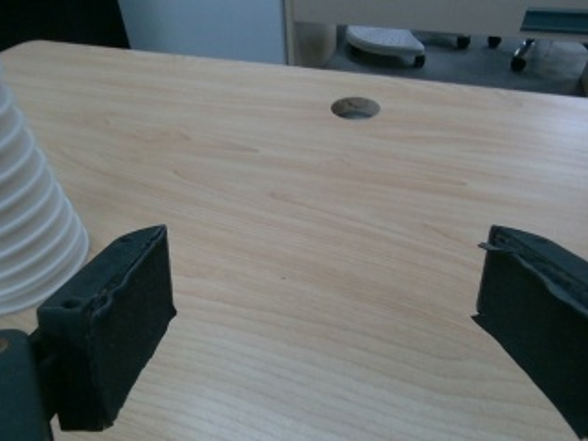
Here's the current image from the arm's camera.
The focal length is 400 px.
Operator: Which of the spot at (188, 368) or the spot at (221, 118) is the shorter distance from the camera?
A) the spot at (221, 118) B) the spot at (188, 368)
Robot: B) the spot at (188, 368)
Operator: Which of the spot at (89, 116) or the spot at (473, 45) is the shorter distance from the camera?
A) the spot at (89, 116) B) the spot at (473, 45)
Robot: A) the spot at (89, 116)
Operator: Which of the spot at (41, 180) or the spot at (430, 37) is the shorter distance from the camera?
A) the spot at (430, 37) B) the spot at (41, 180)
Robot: B) the spot at (41, 180)
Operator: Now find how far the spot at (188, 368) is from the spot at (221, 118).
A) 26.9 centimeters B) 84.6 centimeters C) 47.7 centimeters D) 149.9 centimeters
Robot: A) 26.9 centimeters
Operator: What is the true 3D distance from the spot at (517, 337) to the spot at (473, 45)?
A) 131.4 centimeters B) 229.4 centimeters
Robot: B) 229.4 centimeters
